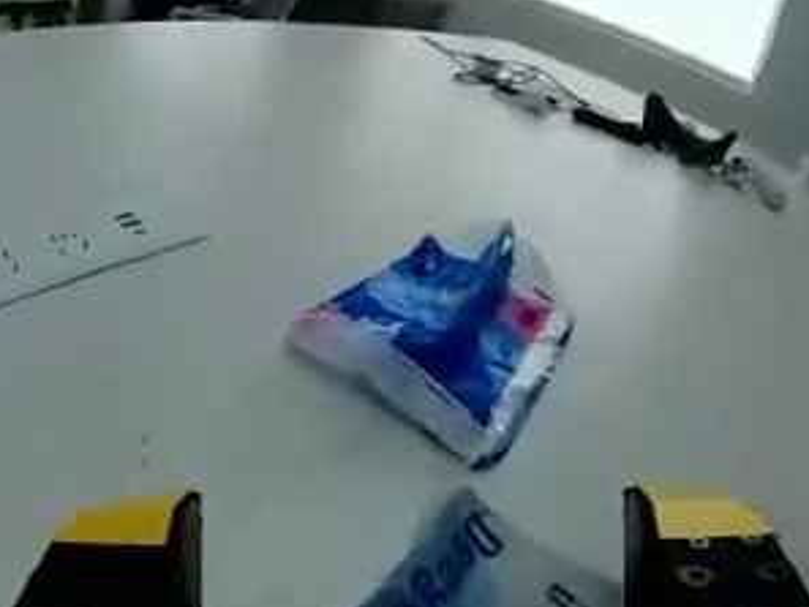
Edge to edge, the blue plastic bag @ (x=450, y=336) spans 10.3 cm.
